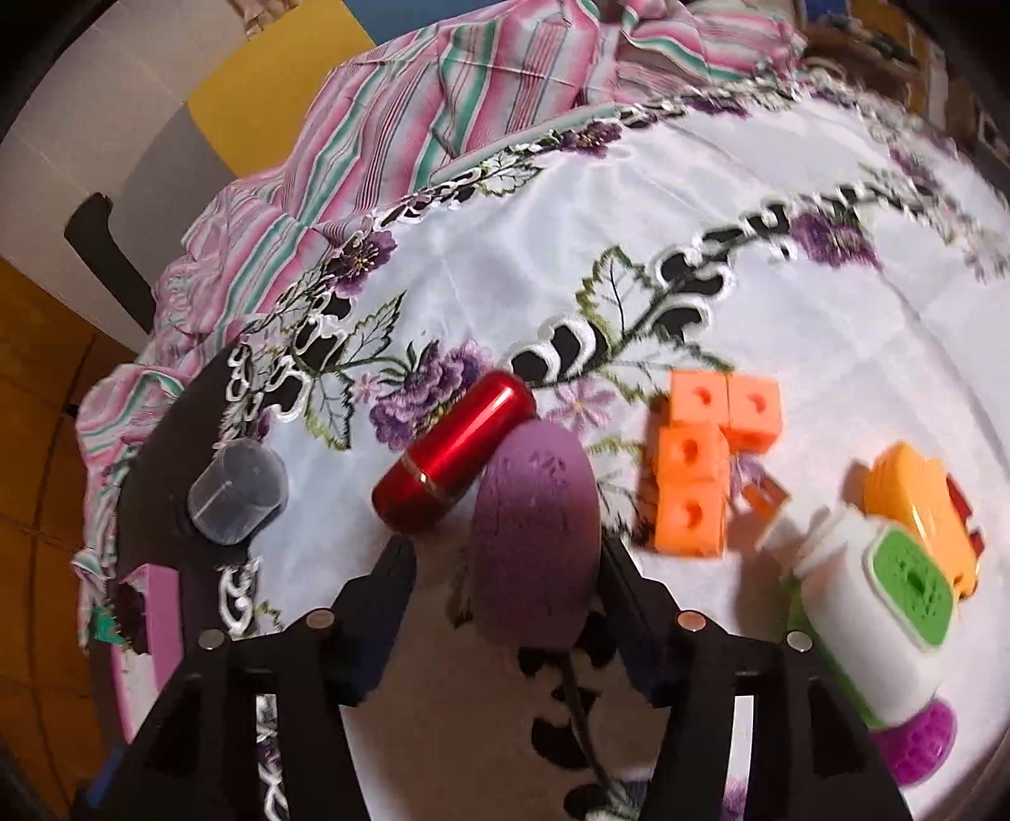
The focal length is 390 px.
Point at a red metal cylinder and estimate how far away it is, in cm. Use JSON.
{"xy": [453, 453], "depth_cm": 13.4}
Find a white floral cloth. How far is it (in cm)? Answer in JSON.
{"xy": [693, 189], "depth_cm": 17.5}
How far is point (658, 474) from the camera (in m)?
0.112
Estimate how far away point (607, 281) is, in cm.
17.0
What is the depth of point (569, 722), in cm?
10.2
